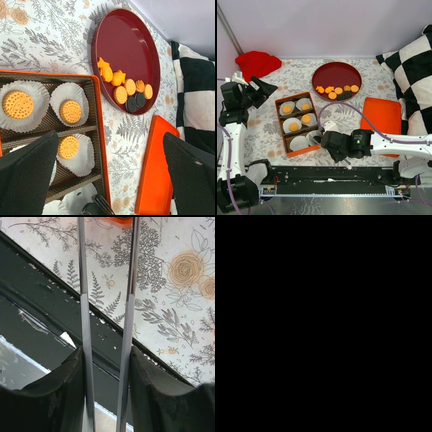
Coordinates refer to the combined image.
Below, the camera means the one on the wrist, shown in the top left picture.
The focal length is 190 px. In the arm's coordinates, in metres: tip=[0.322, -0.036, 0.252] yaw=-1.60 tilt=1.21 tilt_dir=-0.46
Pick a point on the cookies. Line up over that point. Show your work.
Cookies: at (18, 104)
Going straight down, the gripper lands at: (2, 134)
Error right in the picture ≈ 0.017 m
Error up in the picture ≈ 0.049 m
Picture right, in the arm's axes = (cos(yaw), sin(yaw)) = (cos(-1.60), sin(-1.60)) = (-0.029, -1.000)
Picture up, in the arm's axes = (-sin(yaw), cos(yaw)) = (1.000, -0.029)
Move = error right × picture right + error up × picture up = 0.017 × (-0.029, -1.000) + 0.049 × (1.000, -0.029) = (0.049, -0.018) m
Goal = tip + move = (0.322, -0.036) + (0.049, -0.018) = (0.371, -0.054) m
Distance to move = √(0.049² + (-0.018)²) = 0.052 m
Already lined up (within 0.02 m)? 0.052 ≥ 0.02, so no
